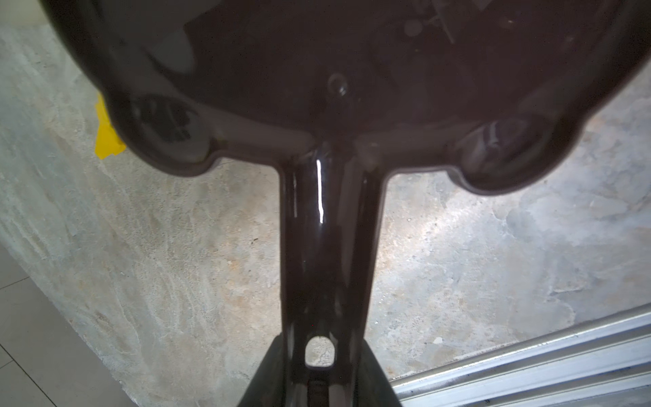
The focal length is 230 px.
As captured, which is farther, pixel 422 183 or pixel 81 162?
pixel 81 162

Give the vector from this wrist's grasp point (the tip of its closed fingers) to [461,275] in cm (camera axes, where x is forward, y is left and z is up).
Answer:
(8.9, -12.0, 0.6)

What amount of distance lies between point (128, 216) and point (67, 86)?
129 mm

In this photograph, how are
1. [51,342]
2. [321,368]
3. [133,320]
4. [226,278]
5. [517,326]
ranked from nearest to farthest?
[321,368]
[517,326]
[226,278]
[133,320]
[51,342]

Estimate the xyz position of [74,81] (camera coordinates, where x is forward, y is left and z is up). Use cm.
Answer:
(22.1, 23.3, 12.4)

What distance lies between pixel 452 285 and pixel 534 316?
0.209 feet

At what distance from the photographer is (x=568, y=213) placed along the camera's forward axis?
0.155m

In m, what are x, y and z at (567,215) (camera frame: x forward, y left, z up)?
(0.155, -0.173, 0.001)

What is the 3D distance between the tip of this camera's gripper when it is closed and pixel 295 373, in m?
0.023

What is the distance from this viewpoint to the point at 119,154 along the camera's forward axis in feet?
0.760

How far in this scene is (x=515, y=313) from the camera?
181 mm

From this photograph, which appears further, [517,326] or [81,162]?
[81,162]

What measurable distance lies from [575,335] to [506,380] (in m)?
0.063

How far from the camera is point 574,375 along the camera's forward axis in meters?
0.181

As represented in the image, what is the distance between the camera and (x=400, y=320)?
0.681 ft

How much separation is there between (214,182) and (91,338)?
0.339 m

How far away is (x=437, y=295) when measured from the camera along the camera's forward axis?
19.3 cm

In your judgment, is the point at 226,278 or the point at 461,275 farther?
the point at 226,278

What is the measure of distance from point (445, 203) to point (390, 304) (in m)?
0.095

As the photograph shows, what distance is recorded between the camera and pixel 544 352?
182 millimetres

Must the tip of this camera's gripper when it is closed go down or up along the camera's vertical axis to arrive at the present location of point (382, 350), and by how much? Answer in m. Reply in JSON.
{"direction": "down", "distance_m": 0.070}

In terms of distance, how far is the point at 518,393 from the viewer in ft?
0.652

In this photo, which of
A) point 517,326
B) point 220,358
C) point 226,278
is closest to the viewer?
point 517,326

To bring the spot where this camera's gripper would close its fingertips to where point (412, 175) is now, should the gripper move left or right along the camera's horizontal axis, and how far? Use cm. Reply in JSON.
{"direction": "right", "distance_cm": 7.4}

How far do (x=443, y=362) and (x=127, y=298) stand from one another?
1.216 ft

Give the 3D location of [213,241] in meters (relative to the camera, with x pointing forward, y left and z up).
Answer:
(0.233, 0.104, -0.024)

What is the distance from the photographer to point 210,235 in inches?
9.14
